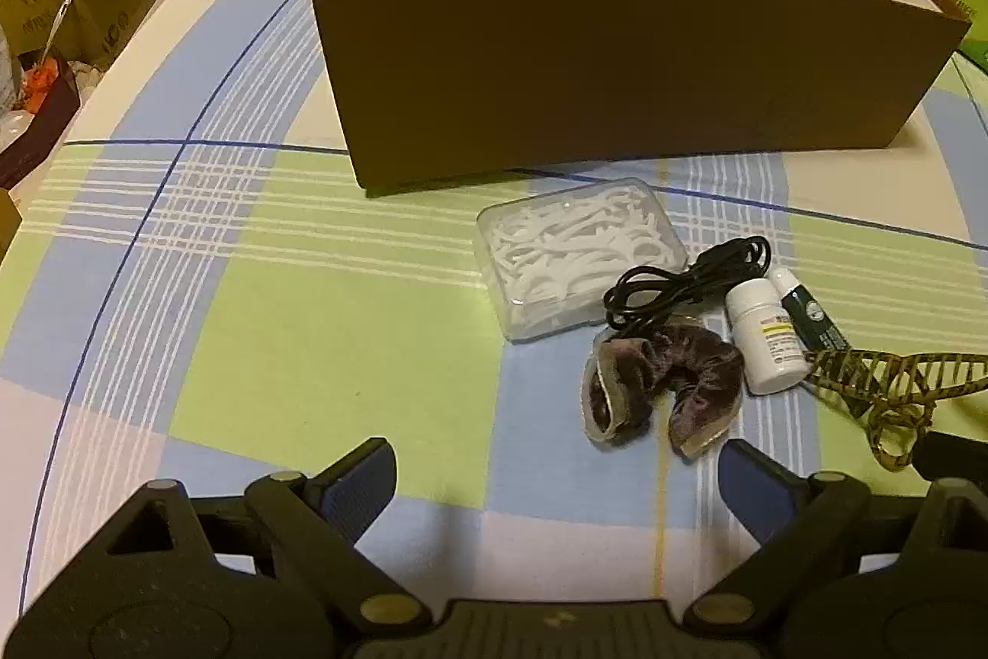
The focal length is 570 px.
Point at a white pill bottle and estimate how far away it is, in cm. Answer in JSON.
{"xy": [766, 338], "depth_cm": 23.0}
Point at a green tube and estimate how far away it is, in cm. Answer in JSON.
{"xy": [809, 319], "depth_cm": 25.0}
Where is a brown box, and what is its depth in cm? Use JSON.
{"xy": [630, 75], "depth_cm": 24.1}
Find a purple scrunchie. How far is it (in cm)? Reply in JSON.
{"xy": [661, 384], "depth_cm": 22.2}
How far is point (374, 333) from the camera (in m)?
0.24
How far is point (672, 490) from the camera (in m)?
0.22
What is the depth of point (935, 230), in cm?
30.2
